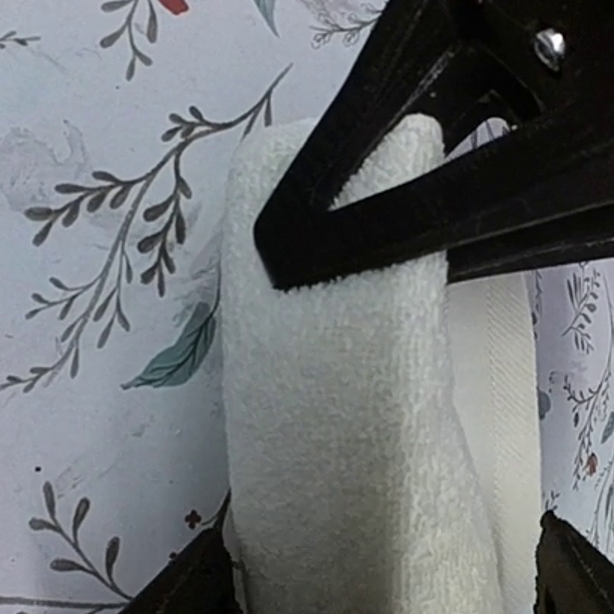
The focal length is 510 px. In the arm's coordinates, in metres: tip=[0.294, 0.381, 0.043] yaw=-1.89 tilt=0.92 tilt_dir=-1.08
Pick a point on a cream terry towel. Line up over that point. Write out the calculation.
Cream terry towel: pixel (367, 518)
Spot straight below the gripper: (289, 517)
Offset right in the picture: about -0.015 m, ignoring height (the point only appears right of the landing spot because of the viewpoint)
Offset up in the picture: about 0.013 m
Picture right, in the arm's axes = (cos(yaw), sin(yaw)) = (cos(-1.89), sin(-1.89)) = (-0.314, -0.949)
Picture up, in the arm's axes = (-sin(yaw), cos(yaw)) = (0.949, -0.314)
Move = offset right * picture right + offset up * picture up = -0.015 * (-0.314, -0.949) + 0.013 * (0.949, -0.314) = (0.017, 0.010) m
New position = tip + move = (0.294, 0.381) + (0.017, 0.010) = (0.311, 0.391) m
Distance to move = sqrt(0.017^2 + 0.010^2) = 0.01972 m
Lined up to begin with (within 0.02 m)? 0.01972 < 0.02, so yes
